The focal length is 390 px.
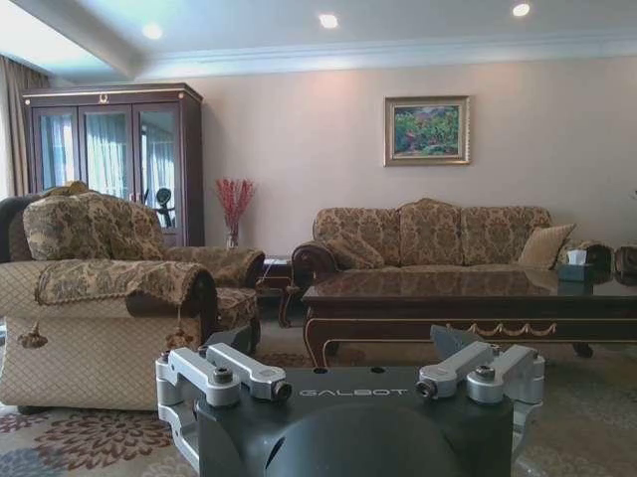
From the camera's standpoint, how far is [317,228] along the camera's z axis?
3507 millimetres

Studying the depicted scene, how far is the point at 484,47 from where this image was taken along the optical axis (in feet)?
11.748

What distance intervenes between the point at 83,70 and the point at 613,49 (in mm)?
4842

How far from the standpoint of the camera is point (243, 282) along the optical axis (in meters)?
2.293

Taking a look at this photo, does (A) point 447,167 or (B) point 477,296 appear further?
(A) point 447,167

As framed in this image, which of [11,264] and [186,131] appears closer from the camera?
[11,264]

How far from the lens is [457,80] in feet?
11.856

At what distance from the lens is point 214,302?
1695mm

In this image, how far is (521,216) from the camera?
10.910 feet

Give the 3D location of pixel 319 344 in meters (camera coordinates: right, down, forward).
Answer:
(0.000, 0.435, 1.702)

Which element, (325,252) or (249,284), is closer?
(249,284)

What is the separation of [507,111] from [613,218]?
136.9 cm

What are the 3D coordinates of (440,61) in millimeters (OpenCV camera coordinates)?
(1115, -1701, 3616)

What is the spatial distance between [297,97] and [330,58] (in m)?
0.485

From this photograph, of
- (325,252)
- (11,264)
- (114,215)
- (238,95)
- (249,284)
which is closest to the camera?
(11,264)

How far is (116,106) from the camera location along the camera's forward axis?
344.4cm

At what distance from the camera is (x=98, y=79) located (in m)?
3.823

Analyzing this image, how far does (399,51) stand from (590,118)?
1842 millimetres

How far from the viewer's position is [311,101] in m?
3.727

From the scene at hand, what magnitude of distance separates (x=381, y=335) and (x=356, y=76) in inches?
110.92

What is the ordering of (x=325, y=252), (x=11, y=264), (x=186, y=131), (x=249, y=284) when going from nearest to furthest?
1. (x=11, y=264)
2. (x=249, y=284)
3. (x=325, y=252)
4. (x=186, y=131)

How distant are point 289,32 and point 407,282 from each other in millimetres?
2613

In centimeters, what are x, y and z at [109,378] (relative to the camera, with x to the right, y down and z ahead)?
(-86.3, 55.1, 160.0)
